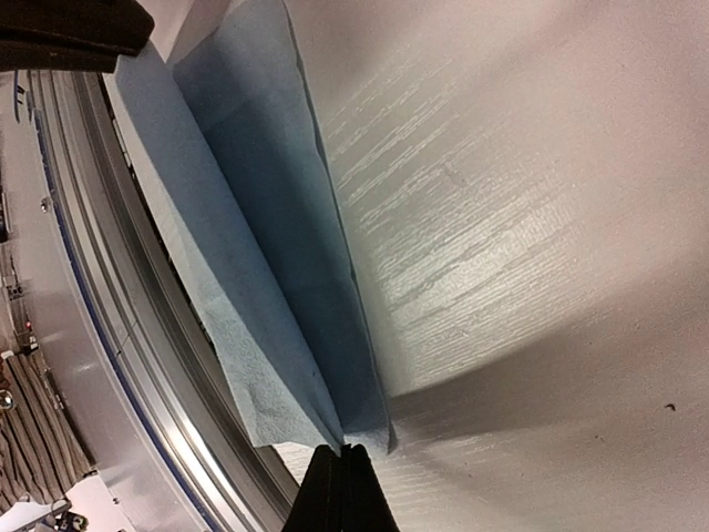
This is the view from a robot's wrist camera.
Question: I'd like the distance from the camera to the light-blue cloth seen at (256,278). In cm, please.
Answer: Approximately 10.1 centimetres.

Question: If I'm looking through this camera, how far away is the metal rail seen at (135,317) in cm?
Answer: Approximately 15.2 centimetres.

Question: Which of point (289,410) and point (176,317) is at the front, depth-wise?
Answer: Point (289,410).

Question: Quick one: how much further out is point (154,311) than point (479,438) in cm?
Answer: Approximately 7.6 centimetres.

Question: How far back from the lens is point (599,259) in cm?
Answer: Approximately 5.9 centimetres.

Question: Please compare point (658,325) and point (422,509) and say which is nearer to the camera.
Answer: Point (658,325).

